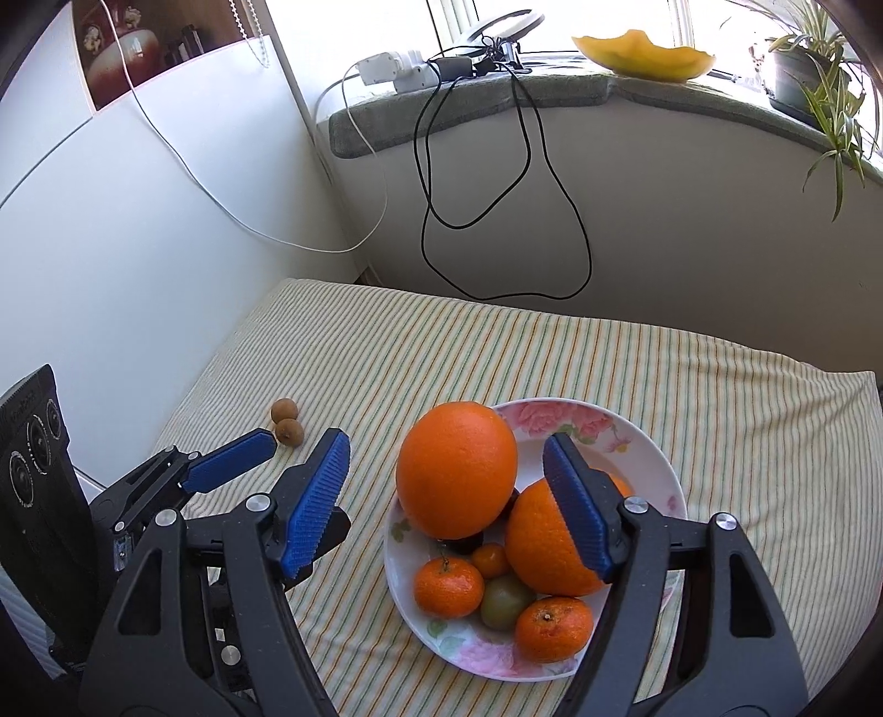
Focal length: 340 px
the large orange @ (458, 456) width across (mm) = 61
camera-to-large orange @ (458, 456) distance (mm) = 152
